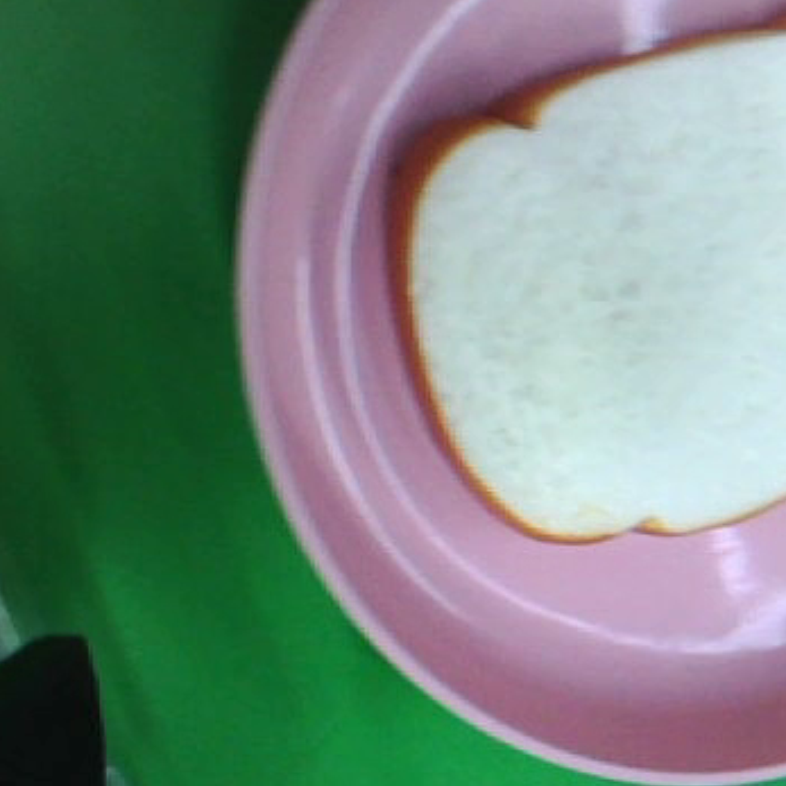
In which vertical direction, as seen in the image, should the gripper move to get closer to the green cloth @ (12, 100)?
up
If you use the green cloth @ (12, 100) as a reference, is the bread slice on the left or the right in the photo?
right
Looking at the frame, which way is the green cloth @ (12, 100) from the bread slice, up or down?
up
